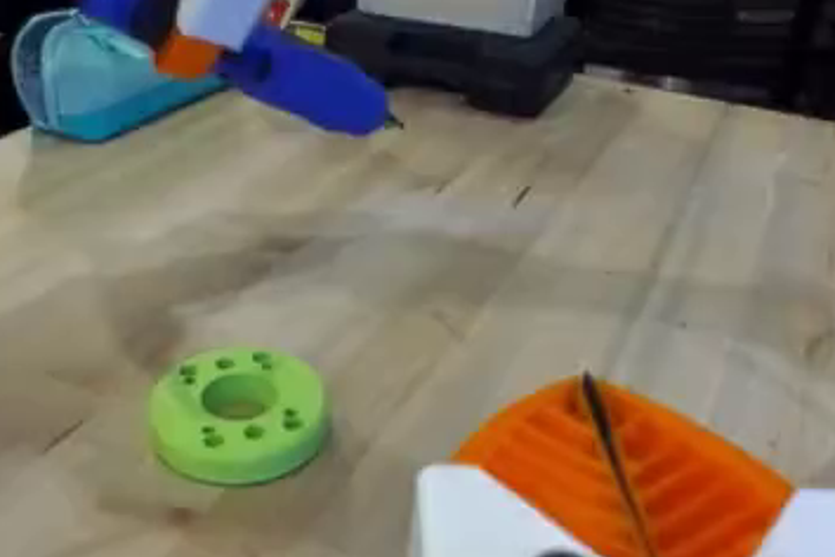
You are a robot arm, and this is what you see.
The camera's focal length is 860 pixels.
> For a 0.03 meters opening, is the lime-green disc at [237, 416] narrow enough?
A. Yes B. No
B.
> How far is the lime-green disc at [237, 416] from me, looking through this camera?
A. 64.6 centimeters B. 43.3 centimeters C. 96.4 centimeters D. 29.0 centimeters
B.
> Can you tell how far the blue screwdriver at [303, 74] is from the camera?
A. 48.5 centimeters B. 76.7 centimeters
A.
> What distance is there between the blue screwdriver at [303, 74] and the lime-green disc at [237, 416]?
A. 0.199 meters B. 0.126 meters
A.
